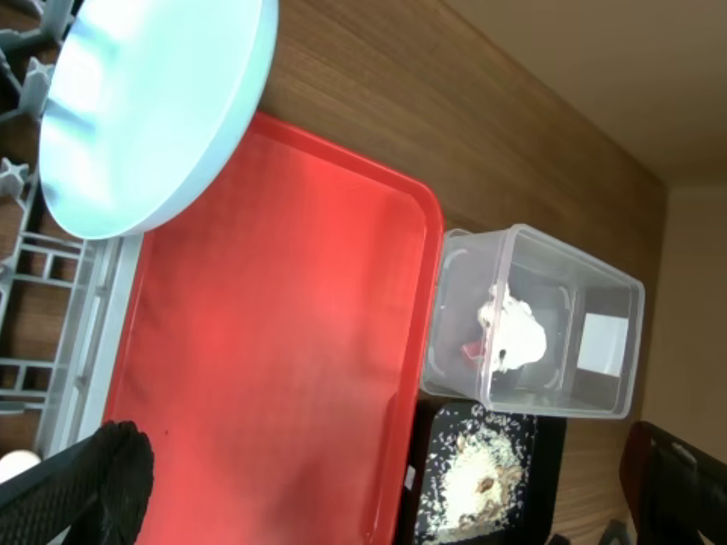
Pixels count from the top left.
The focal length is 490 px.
Which one is less deep in the scene, the point at [238, 358] or the point at [644, 268]? -> The point at [238, 358]
How far from the camera would you say the point at [714, 495] is? [mm] A rough figure will do. -> Approximately 66 mm
Given the point at [465, 127] and the point at [576, 504], return the one farther from the camera. -> The point at [576, 504]
the camera and the point at [558, 350] less than 460 mm apart? Answer yes or no. -> No
From this vantage point, how far off is the point at [571, 161]? [mm] A rough figure will do. -> Approximately 700 mm
